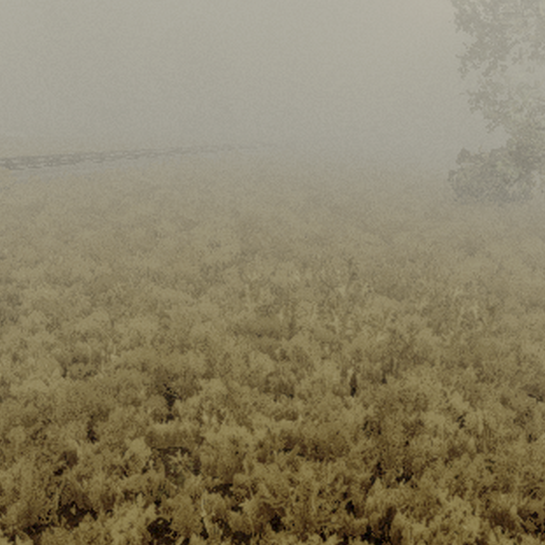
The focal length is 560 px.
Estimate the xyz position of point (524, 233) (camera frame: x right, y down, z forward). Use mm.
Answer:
(8316, -1270, 17550)

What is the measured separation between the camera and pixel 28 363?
26.1 feet

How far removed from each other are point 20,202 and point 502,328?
1511 centimetres

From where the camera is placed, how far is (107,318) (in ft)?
30.1

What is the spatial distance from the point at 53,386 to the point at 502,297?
29.2 ft

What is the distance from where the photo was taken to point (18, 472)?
522 cm

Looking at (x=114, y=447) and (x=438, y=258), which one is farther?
(x=438, y=258)

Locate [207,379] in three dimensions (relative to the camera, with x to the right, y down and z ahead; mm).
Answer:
(-825, 1458, 7653)

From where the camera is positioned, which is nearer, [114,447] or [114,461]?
[114,461]

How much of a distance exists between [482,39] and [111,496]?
23.0 m

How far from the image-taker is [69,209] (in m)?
19.3

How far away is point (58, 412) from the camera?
6.44 metres

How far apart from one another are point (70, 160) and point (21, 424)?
972 inches

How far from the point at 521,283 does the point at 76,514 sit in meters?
10.7

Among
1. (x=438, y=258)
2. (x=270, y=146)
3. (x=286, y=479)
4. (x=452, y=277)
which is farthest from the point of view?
(x=270, y=146)

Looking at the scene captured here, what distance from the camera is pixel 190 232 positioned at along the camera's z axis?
1672cm

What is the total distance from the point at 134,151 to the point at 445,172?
73.7 ft

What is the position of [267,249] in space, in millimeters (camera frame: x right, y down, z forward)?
(-44, -526, 14495)

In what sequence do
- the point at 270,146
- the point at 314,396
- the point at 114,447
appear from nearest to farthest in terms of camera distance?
the point at 114,447
the point at 314,396
the point at 270,146

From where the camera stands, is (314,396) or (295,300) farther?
(295,300)

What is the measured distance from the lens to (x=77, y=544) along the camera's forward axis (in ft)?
13.9

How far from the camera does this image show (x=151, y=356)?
24.5 ft
